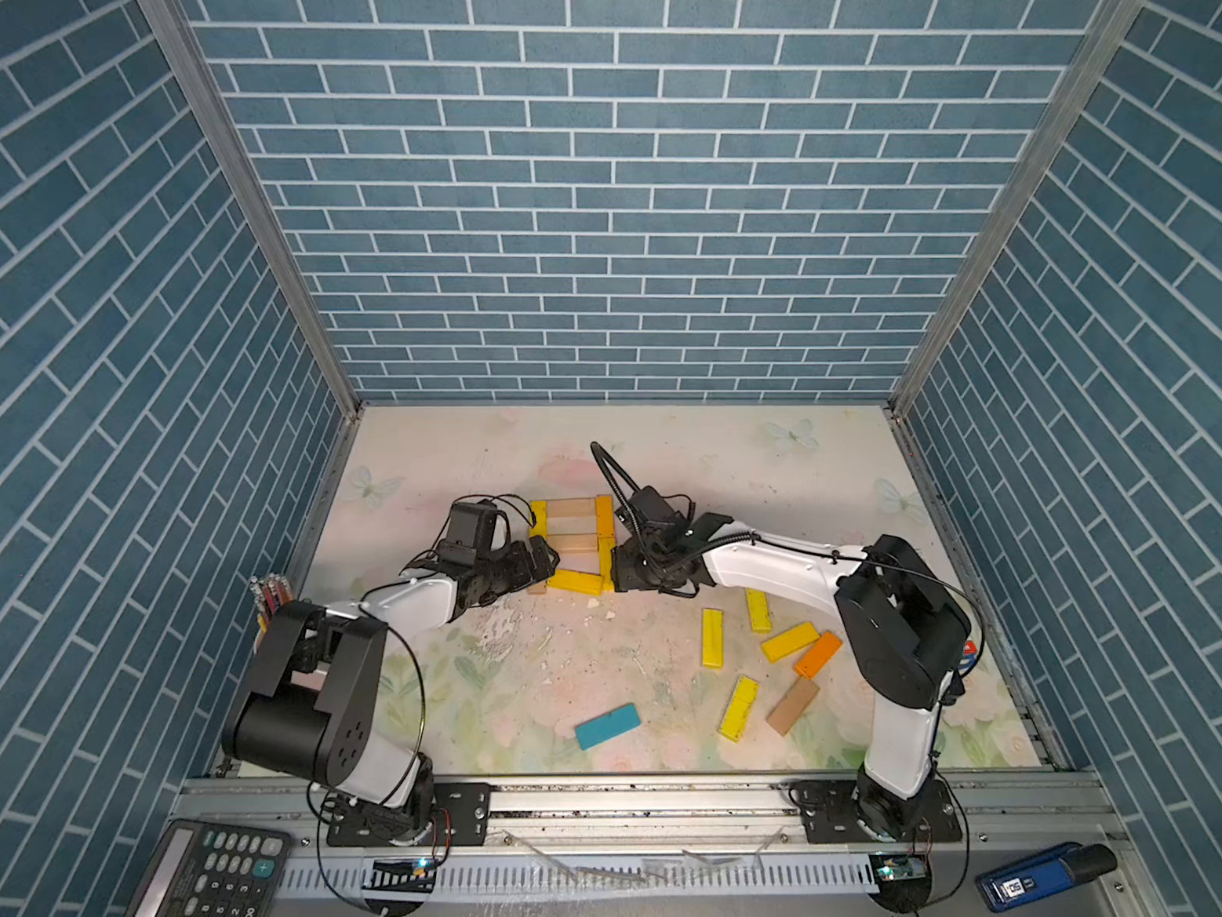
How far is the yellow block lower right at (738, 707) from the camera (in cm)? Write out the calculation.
Edge pixels: (727, 737), (750, 677)
Physical size ≈ 9.0 cm
Apparent size = √((750 − 727)² + (737 − 677)²) = 64 px
Focal length ≈ 580 px
Depth = focal length × physical size ÷ apparent size = 580 × 9.0 ÷ 64 = 81.6 cm
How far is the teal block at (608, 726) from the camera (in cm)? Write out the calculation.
Edge pixels: (578, 739), (637, 712)
Physical size ≈ 9.2 cm
Apparent size = √((637 − 578)² + (739 − 712)²) = 65 px
Depth = focal length × physical size ÷ apparent size = 580 × 9.2 ÷ 65 = 82.1 cm
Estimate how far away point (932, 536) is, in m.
1.04
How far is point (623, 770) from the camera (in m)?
0.79
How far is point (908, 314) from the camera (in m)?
1.11
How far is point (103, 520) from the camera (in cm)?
65.0
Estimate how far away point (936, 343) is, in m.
1.14
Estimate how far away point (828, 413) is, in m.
1.24
